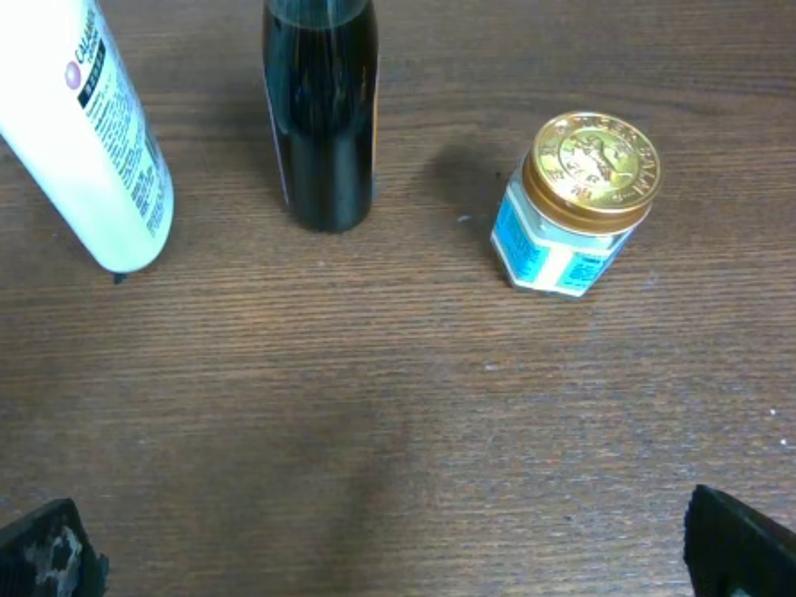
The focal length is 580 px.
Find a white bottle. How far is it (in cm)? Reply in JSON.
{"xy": [31, 52], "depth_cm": 12.9}
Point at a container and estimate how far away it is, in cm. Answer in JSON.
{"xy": [584, 188], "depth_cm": 16.2}
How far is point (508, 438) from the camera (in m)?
0.183
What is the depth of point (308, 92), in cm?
15.9
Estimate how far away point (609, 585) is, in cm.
16.4
